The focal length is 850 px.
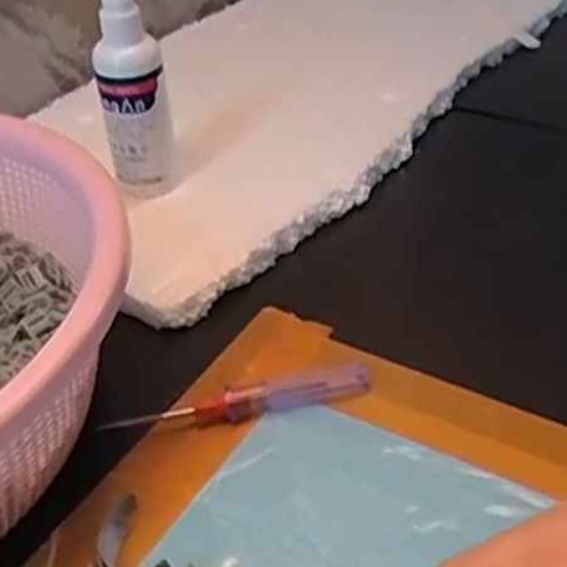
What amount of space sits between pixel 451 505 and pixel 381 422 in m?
0.055

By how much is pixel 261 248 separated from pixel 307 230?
38 mm

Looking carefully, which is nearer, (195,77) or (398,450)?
(398,450)

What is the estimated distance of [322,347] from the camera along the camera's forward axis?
428 millimetres

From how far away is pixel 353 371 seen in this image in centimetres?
40.9

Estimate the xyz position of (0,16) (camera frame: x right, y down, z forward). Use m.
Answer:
(-0.184, -0.173, 0.557)

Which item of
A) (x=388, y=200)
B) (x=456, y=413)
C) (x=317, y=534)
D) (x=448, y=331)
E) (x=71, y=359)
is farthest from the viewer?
(x=388, y=200)

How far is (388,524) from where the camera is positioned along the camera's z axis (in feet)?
1.141

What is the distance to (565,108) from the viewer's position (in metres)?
0.571

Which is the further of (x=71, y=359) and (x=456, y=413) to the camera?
(x=456, y=413)

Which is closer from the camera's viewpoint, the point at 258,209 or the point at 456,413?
the point at 456,413

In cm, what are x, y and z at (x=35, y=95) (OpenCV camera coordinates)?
(-17.3, -13.1, 59.7)

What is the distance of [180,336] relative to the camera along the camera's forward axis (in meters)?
0.450

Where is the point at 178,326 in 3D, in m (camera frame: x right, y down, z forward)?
(-0.055, 0.022, 0.444)

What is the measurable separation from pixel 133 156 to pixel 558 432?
0.902 ft

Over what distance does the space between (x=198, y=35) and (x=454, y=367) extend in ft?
1.193

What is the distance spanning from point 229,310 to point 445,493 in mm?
165

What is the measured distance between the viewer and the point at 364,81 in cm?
60.1

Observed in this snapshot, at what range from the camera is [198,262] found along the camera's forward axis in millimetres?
454

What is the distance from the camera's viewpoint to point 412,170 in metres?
0.552

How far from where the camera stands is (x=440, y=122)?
581 mm

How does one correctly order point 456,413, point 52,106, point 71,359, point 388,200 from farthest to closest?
1. point 52,106
2. point 388,200
3. point 456,413
4. point 71,359

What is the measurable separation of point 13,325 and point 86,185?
7.7cm
